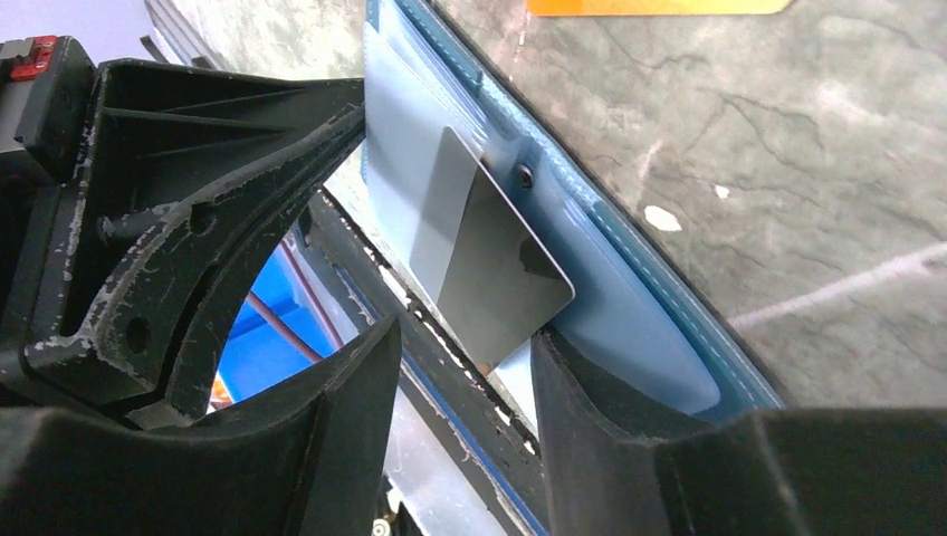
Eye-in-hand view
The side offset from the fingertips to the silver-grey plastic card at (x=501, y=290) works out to 1.2 centimeters right.
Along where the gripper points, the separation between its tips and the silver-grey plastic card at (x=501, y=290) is 0.7 centimeters.
